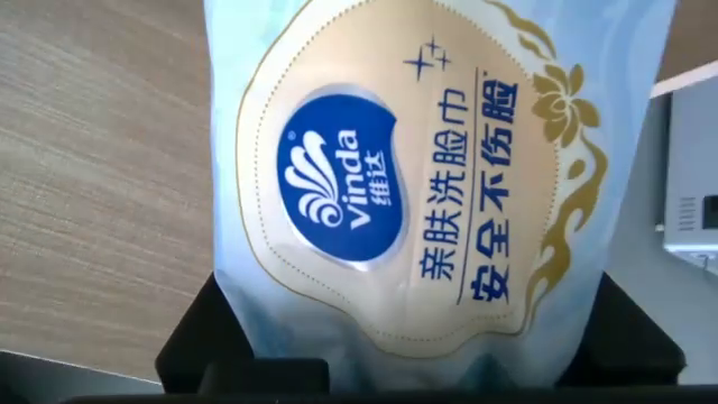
Along the camera's viewing axis, point <56, 74> is 27.2 cm out.
Along the camera's viewing axis, point <68, 199> is 26.7 cm out.
Along the camera's viewing axis, point <202, 94> is 31.1 cm out.
Along the camera's viewing axis, point <138, 132> is 28.9 cm out.
Along the camera's viewing axis, point <196, 232> is 29.8 cm out.
Along the camera's viewing axis, point <157, 116> is 29.6 cm out.
